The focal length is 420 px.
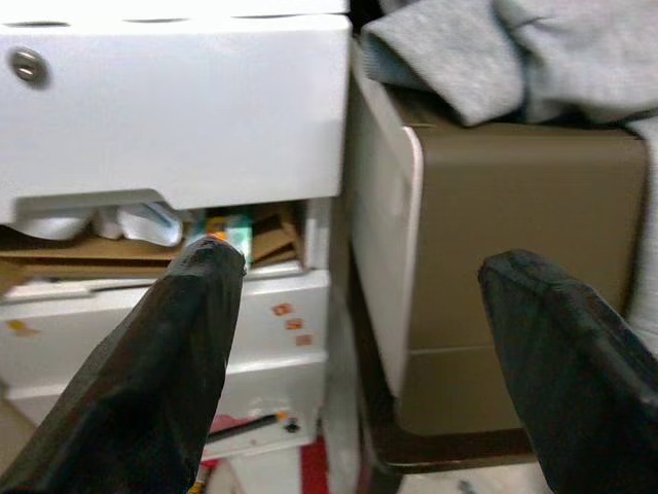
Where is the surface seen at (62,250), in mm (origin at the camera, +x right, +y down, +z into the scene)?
(-254, 6, 400)

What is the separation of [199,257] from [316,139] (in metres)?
0.274

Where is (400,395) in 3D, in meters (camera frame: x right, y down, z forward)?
(0.052, 0.109, 0.303)

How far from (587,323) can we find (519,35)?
214mm

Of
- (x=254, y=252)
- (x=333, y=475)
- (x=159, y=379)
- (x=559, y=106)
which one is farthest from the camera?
(x=333, y=475)

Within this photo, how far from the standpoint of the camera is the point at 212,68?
28.8 cm

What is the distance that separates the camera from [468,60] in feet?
0.751

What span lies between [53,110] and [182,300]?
288mm

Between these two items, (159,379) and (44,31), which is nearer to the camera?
(159,379)

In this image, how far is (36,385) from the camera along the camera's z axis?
505 millimetres

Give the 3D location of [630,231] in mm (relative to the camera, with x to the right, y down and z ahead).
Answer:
(170, -8, 236)

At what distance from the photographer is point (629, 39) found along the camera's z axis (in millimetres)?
226

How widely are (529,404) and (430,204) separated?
162 millimetres

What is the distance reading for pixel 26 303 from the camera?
0.431m

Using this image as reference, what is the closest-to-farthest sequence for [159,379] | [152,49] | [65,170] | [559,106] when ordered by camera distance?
[159,379]
[559,106]
[152,49]
[65,170]

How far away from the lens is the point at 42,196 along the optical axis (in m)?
0.329

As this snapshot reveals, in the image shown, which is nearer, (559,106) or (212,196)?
(559,106)

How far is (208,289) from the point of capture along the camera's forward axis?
0.244ft

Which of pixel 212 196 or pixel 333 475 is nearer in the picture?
pixel 212 196

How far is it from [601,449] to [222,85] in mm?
299

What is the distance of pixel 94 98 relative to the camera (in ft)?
0.934

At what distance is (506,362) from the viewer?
90mm

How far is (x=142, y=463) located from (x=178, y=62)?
0.917 ft
